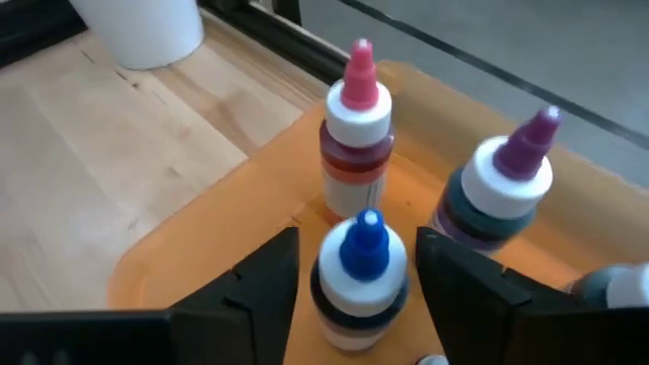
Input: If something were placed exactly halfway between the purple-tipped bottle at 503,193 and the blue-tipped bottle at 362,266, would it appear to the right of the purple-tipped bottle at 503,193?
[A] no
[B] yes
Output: A
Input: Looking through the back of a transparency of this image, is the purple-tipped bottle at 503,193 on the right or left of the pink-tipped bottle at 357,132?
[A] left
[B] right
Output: A
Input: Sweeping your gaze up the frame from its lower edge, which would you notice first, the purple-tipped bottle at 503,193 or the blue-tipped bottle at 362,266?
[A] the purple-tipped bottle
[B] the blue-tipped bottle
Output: B
